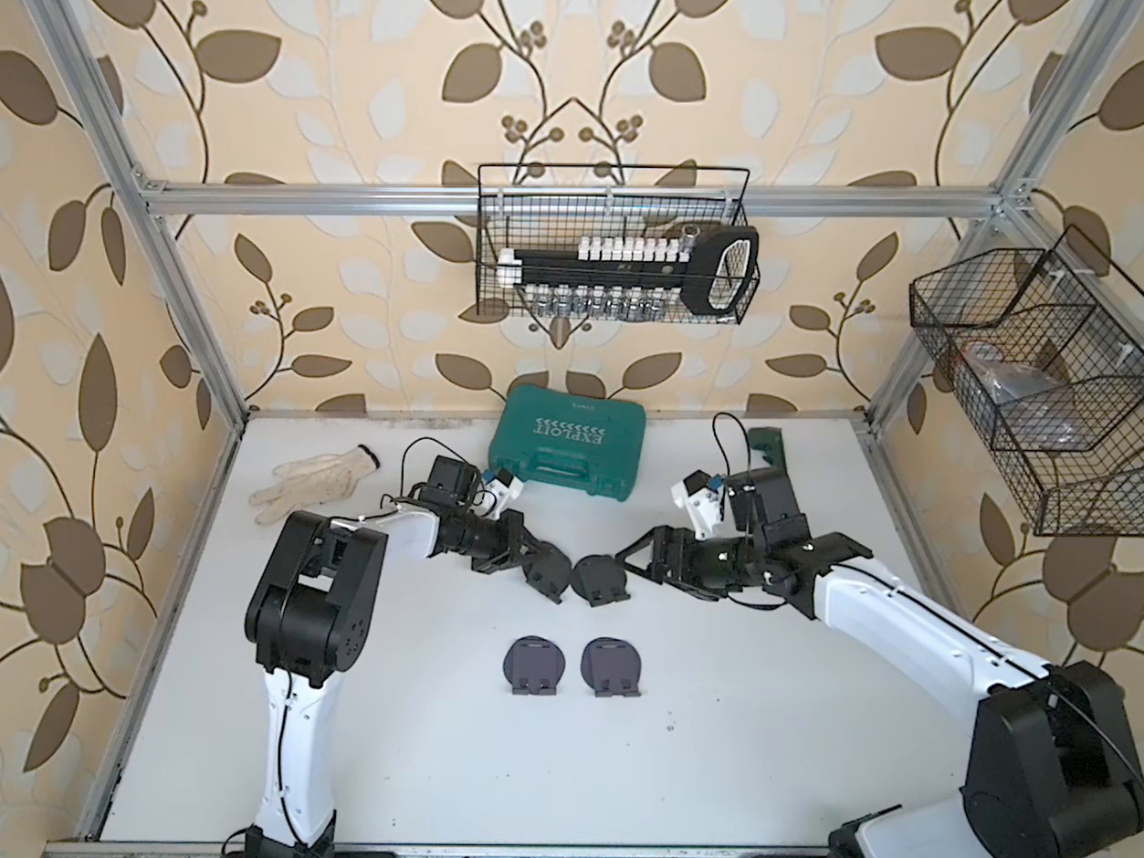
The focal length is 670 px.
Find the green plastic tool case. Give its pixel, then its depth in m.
(563, 438), 1.132 m
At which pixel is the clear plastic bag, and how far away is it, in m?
(1032, 403), 0.707 m
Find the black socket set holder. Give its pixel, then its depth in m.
(717, 268), 0.850 m
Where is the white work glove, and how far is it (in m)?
(313, 479), 1.129 m
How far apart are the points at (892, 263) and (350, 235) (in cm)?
81.8
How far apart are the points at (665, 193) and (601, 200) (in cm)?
8.8
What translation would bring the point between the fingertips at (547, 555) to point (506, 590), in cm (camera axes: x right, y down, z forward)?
-6.0, 4.8, -1.7
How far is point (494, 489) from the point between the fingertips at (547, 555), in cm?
12.6
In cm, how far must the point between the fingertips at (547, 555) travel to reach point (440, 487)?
21.4
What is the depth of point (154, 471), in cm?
100.8
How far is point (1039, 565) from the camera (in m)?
0.891
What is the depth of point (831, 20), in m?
0.781
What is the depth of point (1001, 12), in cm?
77.5
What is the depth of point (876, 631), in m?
0.560
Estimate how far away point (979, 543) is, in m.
1.009
